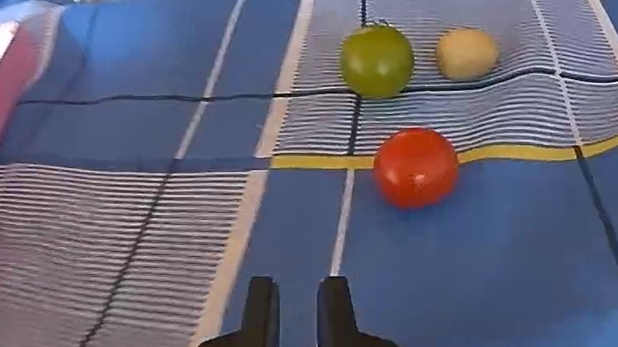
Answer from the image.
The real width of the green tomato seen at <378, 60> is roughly 33 millimeters.
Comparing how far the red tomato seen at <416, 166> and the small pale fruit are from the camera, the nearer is the red tomato.
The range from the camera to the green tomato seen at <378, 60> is 231 millimeters.
